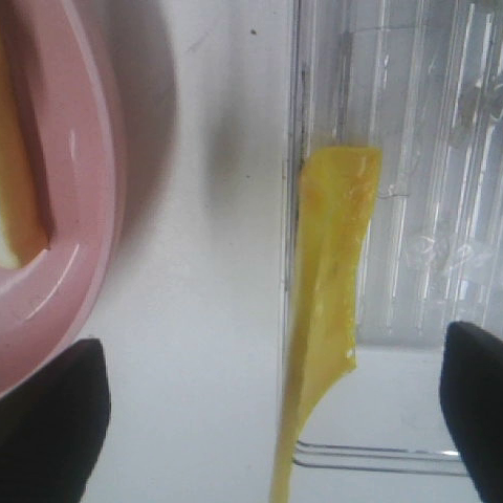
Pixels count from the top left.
Q: On which side, left or right, of the fingers is the pink plate at (0,322)? Answer in JSON.
A: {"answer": "left"}
Q: The cheese slice at (341,175) closer than 10 centimetres to the fingertips? Answer in JSON.
A: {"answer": true}
Q: With 3.1 centimetres more along my pointing direction, would I still be short of the pink plate at (0,322)? Answer in JSON.
A: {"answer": true}
